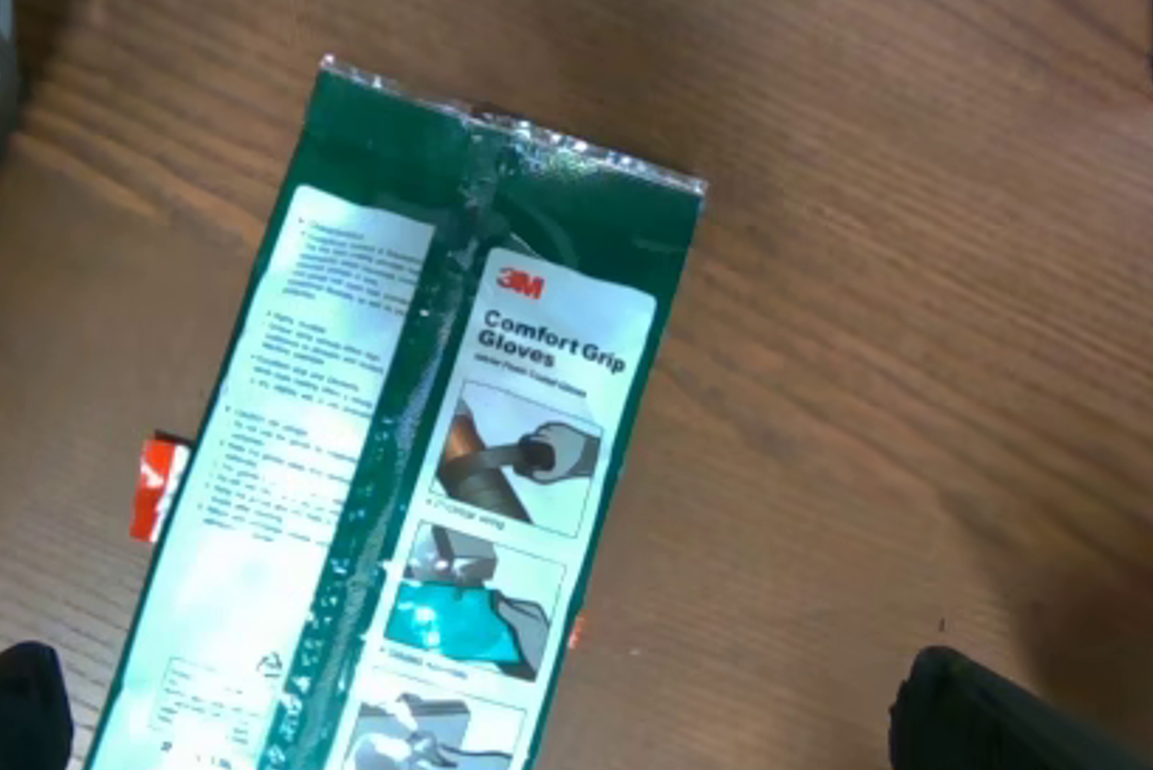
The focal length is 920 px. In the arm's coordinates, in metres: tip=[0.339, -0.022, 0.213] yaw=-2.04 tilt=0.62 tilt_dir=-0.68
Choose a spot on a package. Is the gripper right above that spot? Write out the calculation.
Package: pixel (328, 709)
Where the gripper would land: (379, 575)
Gap right in the picture ≈ -0.015 m
Gap up in the picture ≈ -0.041 m
Picture right, in the arm's axes = (cos(yaw), sin(yaw)) = (cos(-2.04), sin(-2.04)) = (-0.452, -0.892)
Picture up, in the arm's axes = (-sin(yaw), cos(yaw)) = (0.892, -0.452)
Move = gap right * picture right + gap up * picture up = -0.015 * (-0.452, -0.892) + (-0.041) * (0.892, -0.452) = (-0.030, 0.032) m
Target = tip + move = (0.339, -0.022) + (-0.030, 0.032) = (0.309, 0.010) m
Distance to move = sqrt((-0.030)^2 + 0.032^2) = 0.044 m
Lined up (within 0.02 m)? 0.044 >= 0.02, so no
